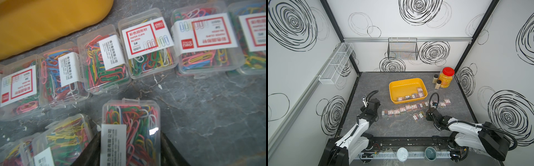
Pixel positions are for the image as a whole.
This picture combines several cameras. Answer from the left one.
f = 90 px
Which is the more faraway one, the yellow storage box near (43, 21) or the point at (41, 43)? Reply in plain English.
Of the pair the yellow storage box near (43, 21) and the point at (41, 43), the one farther out is the point at (41, 43).
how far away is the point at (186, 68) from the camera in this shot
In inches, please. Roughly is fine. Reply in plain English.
From the lens, the point at (186, 68) is about 4 inches away.
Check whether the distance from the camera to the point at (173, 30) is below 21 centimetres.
yes
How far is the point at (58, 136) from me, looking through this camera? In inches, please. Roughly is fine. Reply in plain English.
From where the picture was taken, the point at (58, 136) is about 4 inches away.
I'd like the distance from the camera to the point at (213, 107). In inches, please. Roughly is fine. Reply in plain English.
Relative to the camera, the point at (213, 107) sits at a depth of 4 inches.
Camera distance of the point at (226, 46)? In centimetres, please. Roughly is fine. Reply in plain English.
Seen from the camera, the point at (226, 46) lies at a depth of 8 centimetres.
